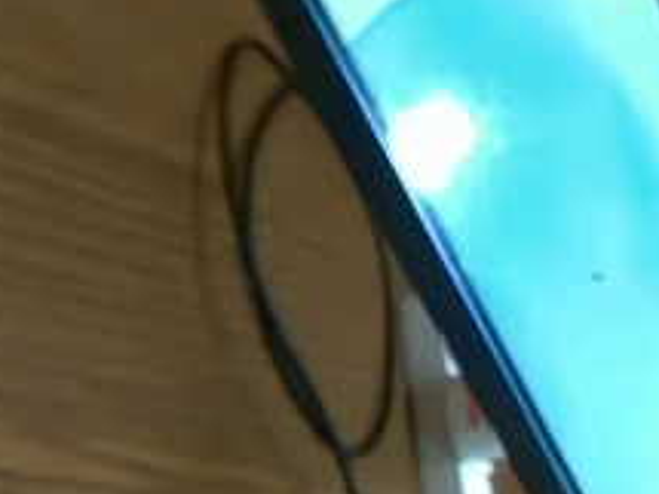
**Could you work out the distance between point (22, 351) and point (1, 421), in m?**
0.023m.

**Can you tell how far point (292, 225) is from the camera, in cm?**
48.5cm.

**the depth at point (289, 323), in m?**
0.458m.

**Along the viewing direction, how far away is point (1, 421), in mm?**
285mm.

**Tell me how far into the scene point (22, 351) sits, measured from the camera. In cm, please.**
30.0cm.

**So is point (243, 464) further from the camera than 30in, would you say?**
No.

